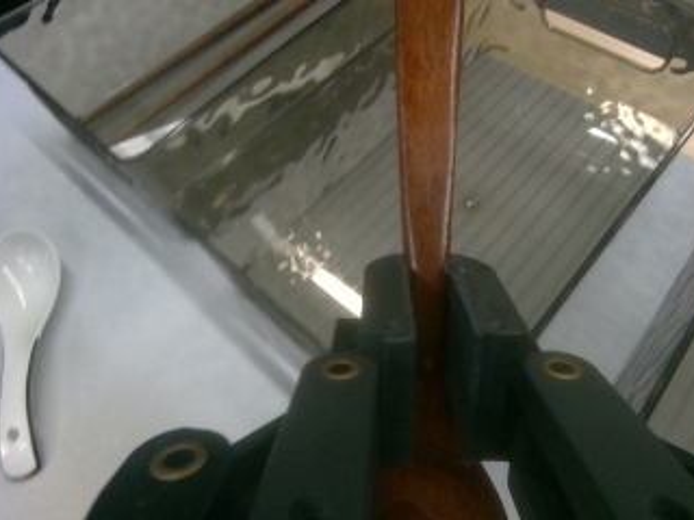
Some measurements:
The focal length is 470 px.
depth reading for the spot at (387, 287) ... 8.6 cm
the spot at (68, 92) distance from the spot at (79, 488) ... 25.3 cm
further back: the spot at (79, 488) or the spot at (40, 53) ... The spot at (40, 53)
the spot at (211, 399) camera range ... 24.6 cm
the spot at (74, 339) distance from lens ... 27.3 cm
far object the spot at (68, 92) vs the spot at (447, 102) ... The spot at (68, 92)
